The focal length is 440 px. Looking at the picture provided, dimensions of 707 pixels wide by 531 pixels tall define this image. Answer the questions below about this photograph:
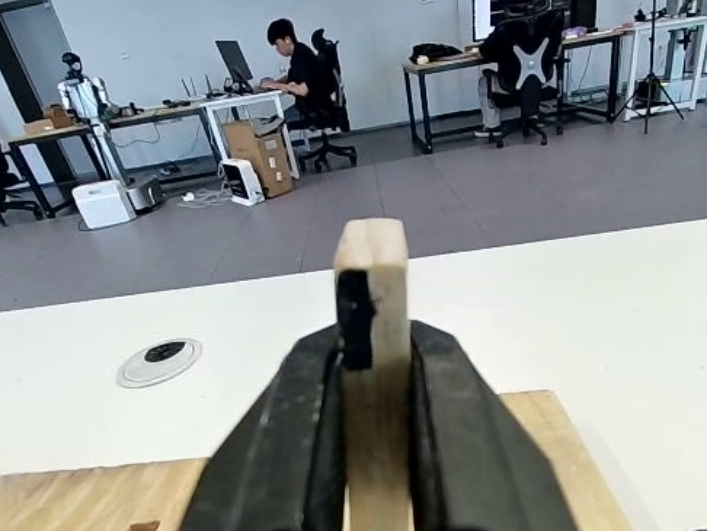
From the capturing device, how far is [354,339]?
0.075 metres

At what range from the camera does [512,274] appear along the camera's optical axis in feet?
1.129

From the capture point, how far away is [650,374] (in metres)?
0.225

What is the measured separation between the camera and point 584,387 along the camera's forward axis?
0.225 m

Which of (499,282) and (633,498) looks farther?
(499,282)

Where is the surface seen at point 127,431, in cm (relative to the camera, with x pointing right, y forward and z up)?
(-14.0, 28.4, -10.4)

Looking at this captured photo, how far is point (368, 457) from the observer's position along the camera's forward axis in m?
0.080

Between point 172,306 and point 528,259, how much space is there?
1.048 feet

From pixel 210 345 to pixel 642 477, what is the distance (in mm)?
292

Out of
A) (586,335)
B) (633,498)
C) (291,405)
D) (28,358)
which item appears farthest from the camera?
(28,358)

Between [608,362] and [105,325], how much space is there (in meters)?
0.403

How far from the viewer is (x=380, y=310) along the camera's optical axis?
0.073 m

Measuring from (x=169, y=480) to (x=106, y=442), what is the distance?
122 mm

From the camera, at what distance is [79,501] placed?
0.185 meters

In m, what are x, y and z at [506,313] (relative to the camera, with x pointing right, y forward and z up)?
(0.108, 0.301, -0.034)

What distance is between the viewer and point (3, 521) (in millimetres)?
185

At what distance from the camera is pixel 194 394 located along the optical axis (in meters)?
0.301

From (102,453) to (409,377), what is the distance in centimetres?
26.8

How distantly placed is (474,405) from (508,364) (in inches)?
8.20

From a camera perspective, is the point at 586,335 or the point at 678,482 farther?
the point at 586,335

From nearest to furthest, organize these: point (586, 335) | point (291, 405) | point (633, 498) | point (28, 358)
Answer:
point (291, 405) < point (633, 498) < point (586, 335) < point (28, 358)

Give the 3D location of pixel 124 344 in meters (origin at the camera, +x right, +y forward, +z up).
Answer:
(-0.186, 0.376, -0.065)
